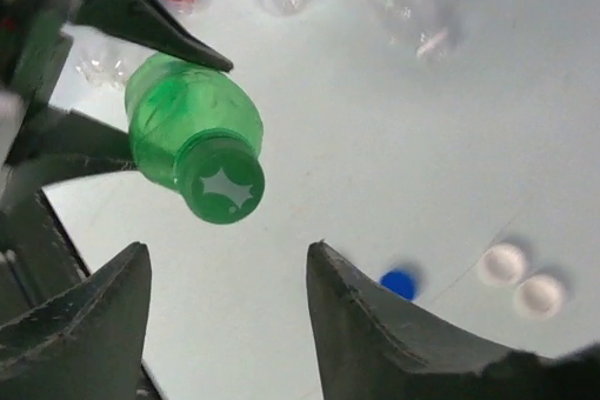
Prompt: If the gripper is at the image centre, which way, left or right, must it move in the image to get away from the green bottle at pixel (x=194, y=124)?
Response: right

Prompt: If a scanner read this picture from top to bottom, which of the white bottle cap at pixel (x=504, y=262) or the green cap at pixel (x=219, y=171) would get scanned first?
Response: the green cap

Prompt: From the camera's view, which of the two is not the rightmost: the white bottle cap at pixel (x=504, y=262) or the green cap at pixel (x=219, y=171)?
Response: the green cap

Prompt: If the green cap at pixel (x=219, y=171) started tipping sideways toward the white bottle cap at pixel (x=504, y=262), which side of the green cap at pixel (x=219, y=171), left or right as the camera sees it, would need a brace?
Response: right

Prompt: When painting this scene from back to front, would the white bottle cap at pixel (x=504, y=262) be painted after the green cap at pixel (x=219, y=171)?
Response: no

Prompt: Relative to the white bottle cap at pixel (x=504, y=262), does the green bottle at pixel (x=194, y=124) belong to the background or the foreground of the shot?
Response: the foreground

